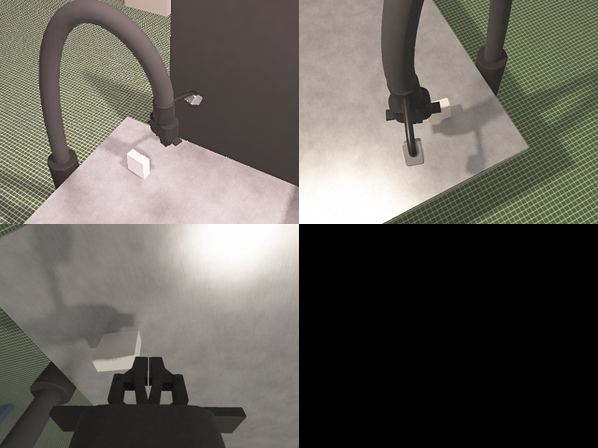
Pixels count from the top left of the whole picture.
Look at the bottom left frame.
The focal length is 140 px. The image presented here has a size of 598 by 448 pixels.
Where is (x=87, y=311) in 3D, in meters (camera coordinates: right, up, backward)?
(-0.099, 0.040, -0.233)

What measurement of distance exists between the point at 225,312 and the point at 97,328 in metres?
0.213

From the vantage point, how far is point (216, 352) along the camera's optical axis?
0.275m

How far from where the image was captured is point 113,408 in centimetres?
7.1

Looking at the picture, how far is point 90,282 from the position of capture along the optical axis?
8.15 inches

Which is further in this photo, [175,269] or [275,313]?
[275,313]

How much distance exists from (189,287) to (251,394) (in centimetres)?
31.2

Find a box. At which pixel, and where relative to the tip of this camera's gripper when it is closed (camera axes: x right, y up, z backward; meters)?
[117, 351], offset (-0.045, 0.001, -0.078)

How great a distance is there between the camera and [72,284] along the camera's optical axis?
210 millimetres

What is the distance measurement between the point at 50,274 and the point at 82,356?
0.154 meters

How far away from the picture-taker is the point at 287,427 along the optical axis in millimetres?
430

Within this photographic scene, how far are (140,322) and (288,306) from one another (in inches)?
9.01

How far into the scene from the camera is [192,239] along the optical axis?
17.5 cm

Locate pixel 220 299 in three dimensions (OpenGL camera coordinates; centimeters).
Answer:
(10.7, 5.4, -21.7)

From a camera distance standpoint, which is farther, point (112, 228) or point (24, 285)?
point (24, 285)

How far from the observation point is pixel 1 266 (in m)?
0.198

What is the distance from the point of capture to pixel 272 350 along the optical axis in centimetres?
26.9

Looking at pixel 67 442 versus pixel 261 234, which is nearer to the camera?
pixel 261 234
